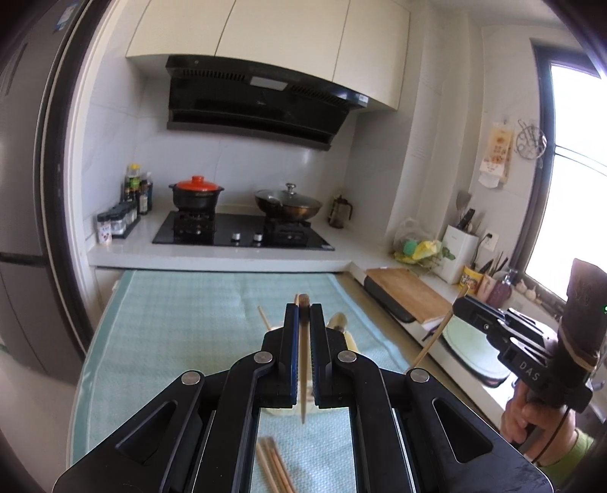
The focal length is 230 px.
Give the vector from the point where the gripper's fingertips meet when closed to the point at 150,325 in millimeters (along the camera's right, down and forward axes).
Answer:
(-372, 147, 338)

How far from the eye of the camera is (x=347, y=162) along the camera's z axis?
1.375 meters

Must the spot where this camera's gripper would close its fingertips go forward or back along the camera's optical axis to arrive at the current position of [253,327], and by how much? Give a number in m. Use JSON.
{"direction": "forward", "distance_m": 0.439}

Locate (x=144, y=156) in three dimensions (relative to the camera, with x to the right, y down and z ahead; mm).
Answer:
(-815, -491, 948)

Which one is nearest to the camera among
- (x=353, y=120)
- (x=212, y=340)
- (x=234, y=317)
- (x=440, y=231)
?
(x=212, y=340)

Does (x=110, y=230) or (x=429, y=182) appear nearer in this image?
(x=110, y=230)

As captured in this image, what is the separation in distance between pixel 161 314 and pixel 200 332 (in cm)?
12.4

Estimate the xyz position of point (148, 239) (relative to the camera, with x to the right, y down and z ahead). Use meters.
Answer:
(-0.575, -0.044, 0.744)

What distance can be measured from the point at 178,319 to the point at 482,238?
1244 mm

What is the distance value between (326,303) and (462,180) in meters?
0.872

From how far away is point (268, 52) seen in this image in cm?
65.6

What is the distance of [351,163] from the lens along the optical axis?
134.4cm

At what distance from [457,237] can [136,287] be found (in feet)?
4.093

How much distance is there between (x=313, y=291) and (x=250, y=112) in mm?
853

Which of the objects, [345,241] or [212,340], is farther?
[345,241]

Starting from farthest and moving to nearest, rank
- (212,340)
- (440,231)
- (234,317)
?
(440,231), (234,317), (212,340)

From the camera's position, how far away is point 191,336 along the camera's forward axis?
483mm

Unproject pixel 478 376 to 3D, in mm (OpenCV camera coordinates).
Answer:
(439, 311, 392)

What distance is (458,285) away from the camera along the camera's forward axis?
0.916 meters

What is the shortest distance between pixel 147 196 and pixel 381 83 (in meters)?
1.261

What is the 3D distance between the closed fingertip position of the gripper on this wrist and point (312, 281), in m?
0.718

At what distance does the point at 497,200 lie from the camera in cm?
78.2

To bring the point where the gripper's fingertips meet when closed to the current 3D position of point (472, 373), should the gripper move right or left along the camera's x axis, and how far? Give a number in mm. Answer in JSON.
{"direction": "right", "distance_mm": 423}

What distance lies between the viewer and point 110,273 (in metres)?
0.619

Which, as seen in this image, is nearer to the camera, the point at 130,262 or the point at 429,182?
the point at 130,262

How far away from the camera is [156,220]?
3.073 feet

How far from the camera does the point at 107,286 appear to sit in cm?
63.1
